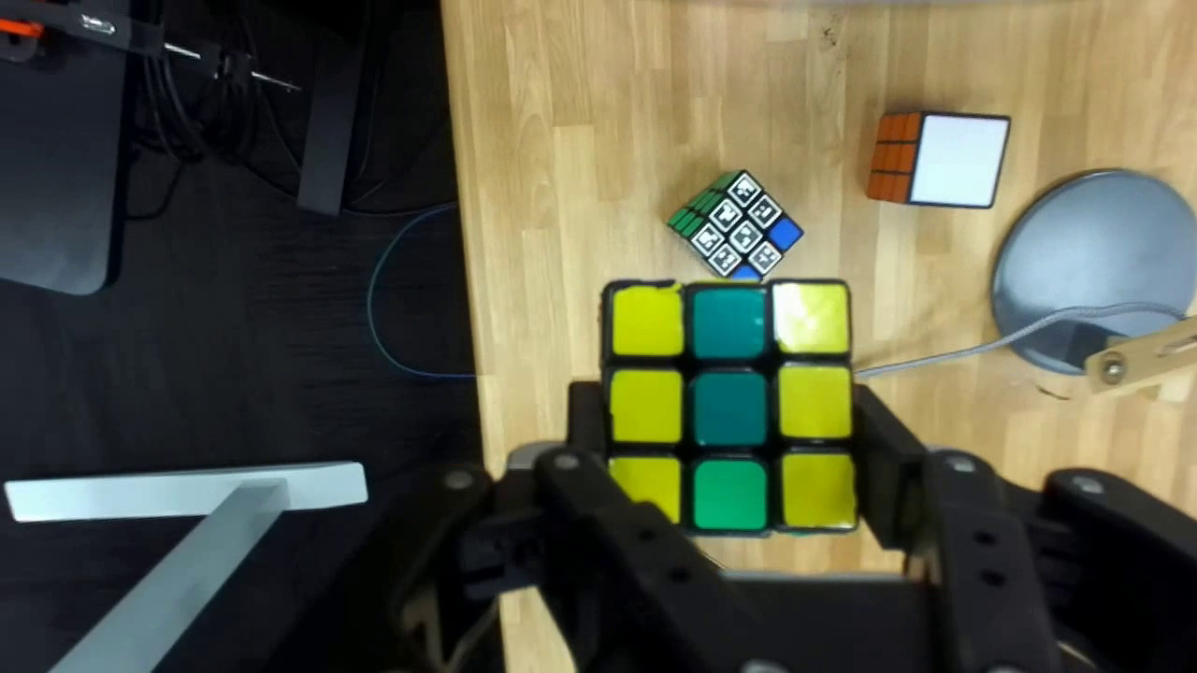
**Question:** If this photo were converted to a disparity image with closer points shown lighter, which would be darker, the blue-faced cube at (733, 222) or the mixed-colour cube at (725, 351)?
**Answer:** the blue-faced cube

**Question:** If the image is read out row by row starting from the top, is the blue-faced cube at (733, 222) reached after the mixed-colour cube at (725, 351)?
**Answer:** no

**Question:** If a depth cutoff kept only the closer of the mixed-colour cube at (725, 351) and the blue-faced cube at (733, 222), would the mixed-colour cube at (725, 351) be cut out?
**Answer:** no

